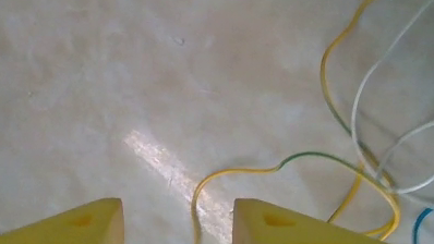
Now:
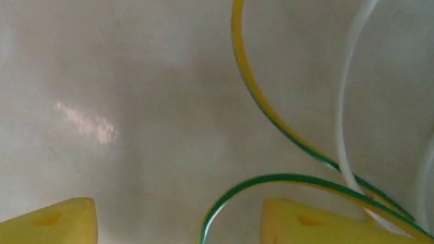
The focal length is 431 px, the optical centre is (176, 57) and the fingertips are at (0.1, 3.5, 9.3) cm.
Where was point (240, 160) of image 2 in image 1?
[306, 119]
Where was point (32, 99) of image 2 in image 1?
[212, 69]
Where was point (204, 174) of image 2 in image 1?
[287, 123]
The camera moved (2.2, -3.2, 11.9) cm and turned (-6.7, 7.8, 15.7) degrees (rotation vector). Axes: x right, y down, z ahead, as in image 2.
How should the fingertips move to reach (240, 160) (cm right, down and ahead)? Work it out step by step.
In image 1: (306, 119)
Lens distortion: small
Without the rotation = (306, 119) rotated by (6.7, -7.8, -15.7) degrees = (249, 39)
Shift in y = 39 − 160 = -121 px
Pixels from centre = 39 − 57 = -18 px
Depth = (focal length × move down − pixels from centre × move ahead) ÷ shift = (431 × (-3.2) − (-18) × 11.9) ÷ (-121) = (-1379.2 − (-214.2)) ÷ (-121) = -1165 ÷ (-121) = 9.6 cm
Right of the camera = (x − centre x) × depth ÷ focal length = (240 − 176) × 9.6 ÷ 431 = 1.4 cm
Down from the camera = (y − centre y) × depth ÷ focal length = (160 − 57) × 9.6 ÷ 431 = 2.3 cm
From the fingertips = (right, down, depth) − fingertips = (1.4, 2.3, 9.6) − (0.1, 3.5, 9.3) = (1.3, -1.2, 0.3) cm
Would closing now pinch that exact spot? maybe
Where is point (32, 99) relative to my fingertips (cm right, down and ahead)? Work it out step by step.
In image 1: (212, 69)
Lens distortion: small
Without the rotation = (212, 69) rotated by (6.7, -7.8, -15.7) degrees = (149, 17)
Shift in x = 149 − 32 = 117 px
Pixels from centre = 149 − 176 = -27 px
Depth = (focal length × move right − pixels from centre × move ahead) ÷ shift = (431 × 2.2 − (-27) × 11.9) ÷ 117 = (948.2 − (-321.3)) ÷ 117 = 1269.5 ÷ 117 = 10.9 cm
Right of the camera = (x − centre x) × depth ÷ focal length = (32 − 176) × 10.9 ÷ 431 = -3.6 cm
Down from the camera = (y − centre y) × depth ÷ focal length = (99 − 57) × 10.9 ÷ 431 = 1.1 cm
From the fingertips = (right, down, depth) − fingertips = (-3.6, 1.1, 10.9) − (0.1, 3.5, 9.3) = (-3.7, -2.4, 1.6) cm
Would closing now pinch that exact spot? no
